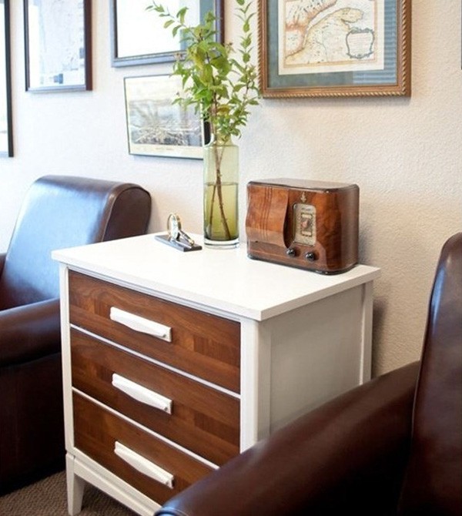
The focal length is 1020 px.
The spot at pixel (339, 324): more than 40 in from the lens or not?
Yes.
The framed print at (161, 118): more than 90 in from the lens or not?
Yes.
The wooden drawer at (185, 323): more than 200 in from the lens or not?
No.
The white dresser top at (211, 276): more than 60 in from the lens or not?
Yes.
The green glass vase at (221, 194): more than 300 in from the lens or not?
No.
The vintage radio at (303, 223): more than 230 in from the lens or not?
No.
